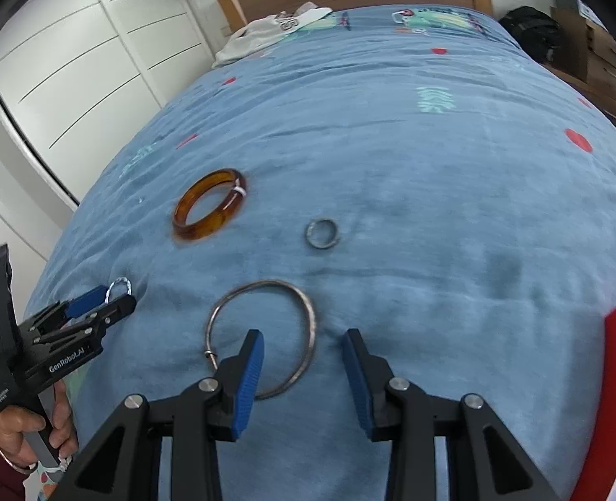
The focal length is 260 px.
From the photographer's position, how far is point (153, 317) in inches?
6.48

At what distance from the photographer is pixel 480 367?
88mm

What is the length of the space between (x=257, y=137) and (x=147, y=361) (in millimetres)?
245

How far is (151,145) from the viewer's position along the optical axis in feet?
1.436

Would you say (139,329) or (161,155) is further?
(161,155)

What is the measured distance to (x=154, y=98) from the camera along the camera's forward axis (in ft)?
3.394

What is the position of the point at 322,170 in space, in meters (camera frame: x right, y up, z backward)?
(0.012, 0.063, -0.195)

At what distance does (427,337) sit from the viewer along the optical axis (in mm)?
105

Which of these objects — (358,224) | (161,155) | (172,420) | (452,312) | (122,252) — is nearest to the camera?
(172,420)

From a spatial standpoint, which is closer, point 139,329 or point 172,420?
point 172,420

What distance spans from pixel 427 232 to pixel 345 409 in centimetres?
10.5

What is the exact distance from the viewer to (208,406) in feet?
0.215

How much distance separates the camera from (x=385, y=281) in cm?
12.9

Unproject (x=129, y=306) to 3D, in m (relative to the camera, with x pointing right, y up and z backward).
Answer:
(-0.150, -0.044, -0.175)

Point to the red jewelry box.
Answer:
[609, 405]

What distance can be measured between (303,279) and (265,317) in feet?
0.099

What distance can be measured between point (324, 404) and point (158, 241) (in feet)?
0.654

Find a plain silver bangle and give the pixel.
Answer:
(262, 341)

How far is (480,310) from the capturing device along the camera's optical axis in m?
0.103
